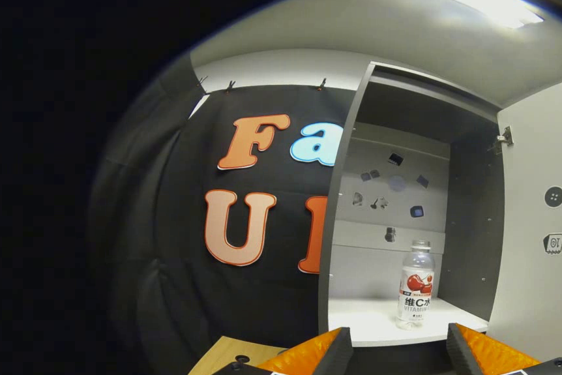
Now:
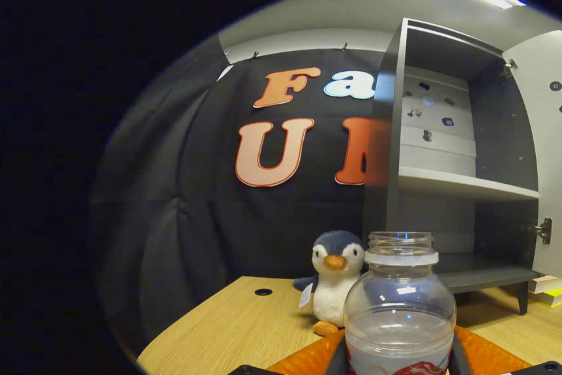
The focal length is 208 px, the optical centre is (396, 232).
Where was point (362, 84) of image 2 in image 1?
[332, 144]
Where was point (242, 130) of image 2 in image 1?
[208, 195]
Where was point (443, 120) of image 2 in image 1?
[412, 209]
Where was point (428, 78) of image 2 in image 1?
[402, 145]
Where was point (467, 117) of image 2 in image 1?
[442, 202]
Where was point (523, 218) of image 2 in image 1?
hidden
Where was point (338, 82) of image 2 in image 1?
[306, 140]
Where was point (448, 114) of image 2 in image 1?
[419, 200]
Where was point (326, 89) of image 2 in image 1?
[293, 150]
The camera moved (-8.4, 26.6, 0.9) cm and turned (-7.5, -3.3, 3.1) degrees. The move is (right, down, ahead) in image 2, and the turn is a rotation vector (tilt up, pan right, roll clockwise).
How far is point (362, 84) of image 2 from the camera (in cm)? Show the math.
Match in image 1: (332, 144)
Lens distortion: too large to triangulate
Estimated depth ≈ 68.1 cm
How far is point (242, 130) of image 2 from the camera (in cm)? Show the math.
Match in image 1: (208, 195)
Lens distortion: too large to triangulate
Estimated depth ≈ 55.9 cm
